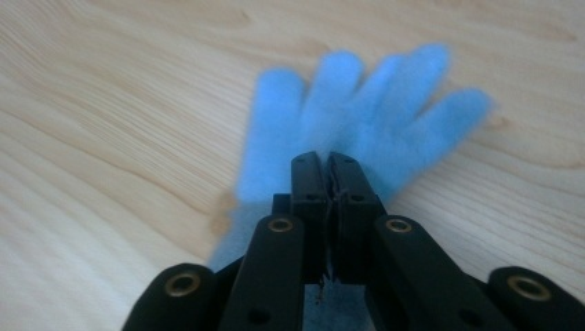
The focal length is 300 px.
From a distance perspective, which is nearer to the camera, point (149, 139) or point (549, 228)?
point (549, 228)

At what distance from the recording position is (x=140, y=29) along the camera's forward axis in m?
0.165

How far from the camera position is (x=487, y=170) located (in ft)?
0.390

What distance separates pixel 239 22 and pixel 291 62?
4.1cm

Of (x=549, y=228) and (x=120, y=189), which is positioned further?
(x=120, y=189)

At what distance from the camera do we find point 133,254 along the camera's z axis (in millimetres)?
118

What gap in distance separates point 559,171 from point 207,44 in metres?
0.167

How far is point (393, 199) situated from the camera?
10.3cm

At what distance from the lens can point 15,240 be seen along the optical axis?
0.410 ft

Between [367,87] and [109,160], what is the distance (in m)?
0.117

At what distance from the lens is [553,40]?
0.455 feet

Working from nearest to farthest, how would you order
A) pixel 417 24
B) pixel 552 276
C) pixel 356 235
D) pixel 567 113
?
pixel 356 235, pixel 552 276, pixel 567 113, pixel 417 24

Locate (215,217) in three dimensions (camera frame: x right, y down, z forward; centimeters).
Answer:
(-3.1, 2.1, 12.1)

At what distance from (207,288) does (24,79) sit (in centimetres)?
17.7

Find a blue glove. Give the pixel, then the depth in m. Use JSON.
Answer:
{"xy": [366, 109], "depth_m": 0.112}

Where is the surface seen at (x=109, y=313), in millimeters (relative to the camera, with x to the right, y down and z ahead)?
(-68, 56, 111)

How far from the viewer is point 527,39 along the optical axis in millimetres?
140

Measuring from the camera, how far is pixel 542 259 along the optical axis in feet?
0.345
